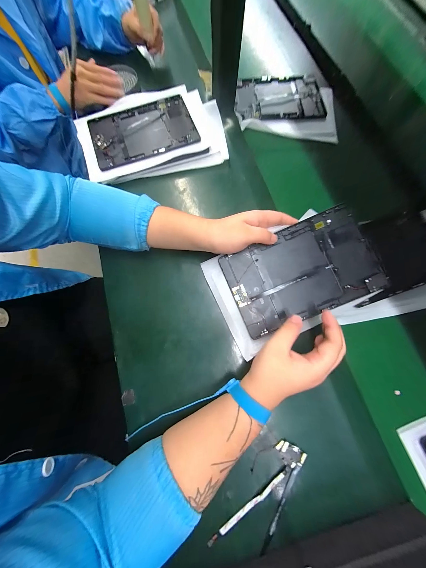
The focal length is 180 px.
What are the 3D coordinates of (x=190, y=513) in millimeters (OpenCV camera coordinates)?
(-28, 278, 224)

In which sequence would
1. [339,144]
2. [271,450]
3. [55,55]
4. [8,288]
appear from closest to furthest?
[8,288] < [271,450] < [339,144] < [55,55]

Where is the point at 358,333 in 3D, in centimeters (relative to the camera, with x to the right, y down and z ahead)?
(26.8, 9.1, 34.0)

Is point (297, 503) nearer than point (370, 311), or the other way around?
point (297, 503)

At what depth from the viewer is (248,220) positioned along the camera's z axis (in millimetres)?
296

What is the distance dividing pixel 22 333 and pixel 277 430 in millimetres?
500

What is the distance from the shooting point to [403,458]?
11.14 inches

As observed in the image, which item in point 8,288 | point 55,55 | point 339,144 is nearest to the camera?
point 8,288

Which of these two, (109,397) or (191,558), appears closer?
(191,558)

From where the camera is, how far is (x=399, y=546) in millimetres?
228

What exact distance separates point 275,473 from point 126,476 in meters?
0.219

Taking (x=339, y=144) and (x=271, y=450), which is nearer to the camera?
(x=271, y=450)

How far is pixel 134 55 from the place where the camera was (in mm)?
546

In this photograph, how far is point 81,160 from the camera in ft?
1.976

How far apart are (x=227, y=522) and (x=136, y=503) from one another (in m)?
0.157

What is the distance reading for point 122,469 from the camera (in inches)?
10.15

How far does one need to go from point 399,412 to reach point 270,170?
55.8cm

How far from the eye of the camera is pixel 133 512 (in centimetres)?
21.6

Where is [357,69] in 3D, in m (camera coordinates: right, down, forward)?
(0.693, -1.028, 0.884)

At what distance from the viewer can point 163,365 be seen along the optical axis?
0.329 meters

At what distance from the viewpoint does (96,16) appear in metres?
0.496

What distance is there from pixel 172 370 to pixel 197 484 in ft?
0.480

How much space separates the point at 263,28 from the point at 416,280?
877mm
